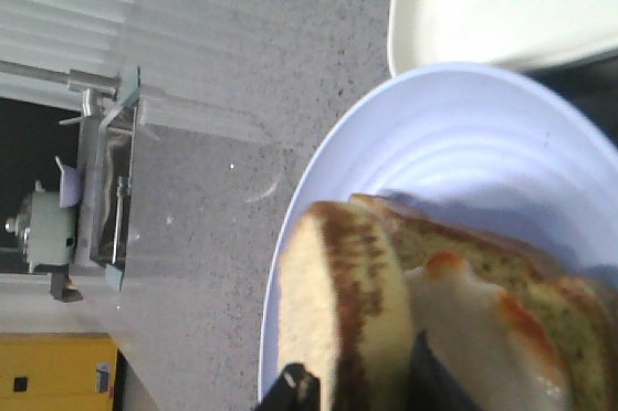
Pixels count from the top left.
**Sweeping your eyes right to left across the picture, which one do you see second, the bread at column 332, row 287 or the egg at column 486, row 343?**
the bread

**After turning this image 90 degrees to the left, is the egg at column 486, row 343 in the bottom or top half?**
top

